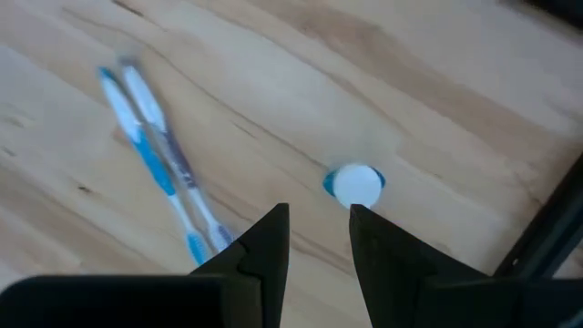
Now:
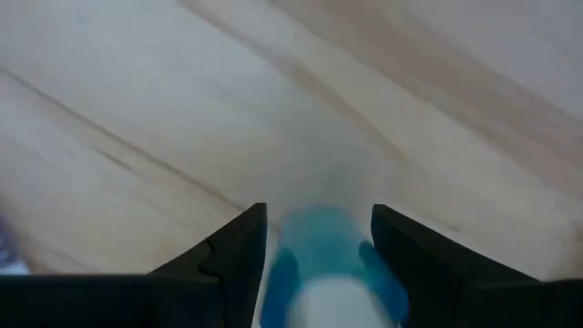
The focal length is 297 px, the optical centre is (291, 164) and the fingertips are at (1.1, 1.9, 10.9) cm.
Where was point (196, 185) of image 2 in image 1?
[290, 147]
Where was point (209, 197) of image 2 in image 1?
[297, 155]
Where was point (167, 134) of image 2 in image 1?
[274, 118]
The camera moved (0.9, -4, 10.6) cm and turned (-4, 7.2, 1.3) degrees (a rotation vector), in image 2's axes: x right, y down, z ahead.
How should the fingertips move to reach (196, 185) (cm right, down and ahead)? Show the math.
Match in image 1: (290, 147)
Lens distortion: small
Corrected for the turn = (290, 147) rotated by (4, -7.2, -1.3) degrees = (252, 126)
Disparity in y = 126 − 185 = -59 px
Pixels from centre = 126 − 164 = -38 px
Depth = (focal length × move down − pixels from centre × move ahead) / disparity = (297 × (-4) − (-38) × 10.6) / (-59) = (-1188 − (-402.8)) / (-59) = -785.2 / (-59) = 13.3 cm
Right of the camera = (x − centre x) × depth / focal length = (196 − 291) × 13.3 / 297 = -4.3 cm
Down from the camera = (y − centre y) × depth / focal length = (185 − 164) × 13.3 / 297 = 0.9 cm
From the fingertips = (right, down, depth) − fingertips = (-4.3, 0.9, 13.3) − (1.1, 1.9, 10.9) = (-5.4, -1.0, 2.4) cm
Between the fingers? no
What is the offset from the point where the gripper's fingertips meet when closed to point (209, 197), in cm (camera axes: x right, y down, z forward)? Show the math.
Match in image 1: (297, 155)
Lens distortion: small
Corrected for the turn = (297, 155) rotated by (4, -7.2, -1.3) degrees = (259, 134)
Disparity in y = 134 − 197 = -63 px
Pixels from centre = 134 − 164 = -30 px
Depth = (focal length × move down − pixels from centre × move ahead) / disparity = (297 × (-4) − (-30) × 10.6) / (-63) = (-1188 − (-318)) / (-63) = -870 / (-63) = 13.8 cm
Right of the camera = (x − centre x) × depth / focal length = (209 − 291) × 13.8 / 297 = -3.8 cm
Down from the camera = (y − centre y) × depth / focal length = (197 − 164) × 13.8 / 297 = 1.5 cm
From the fingertips = (right, down, depth) − fingertips = (-3.8, 1.5, 13.8) − (1.1, 1.9, 10.9) = (-4.9, -0.4, 2.9) cm
Between the fingers? no
